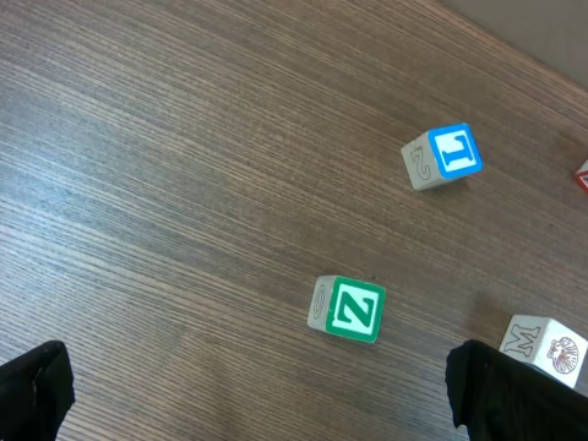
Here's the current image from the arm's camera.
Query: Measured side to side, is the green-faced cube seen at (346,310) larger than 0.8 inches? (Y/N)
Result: Y
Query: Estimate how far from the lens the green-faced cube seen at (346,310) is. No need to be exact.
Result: approx. 8 inches
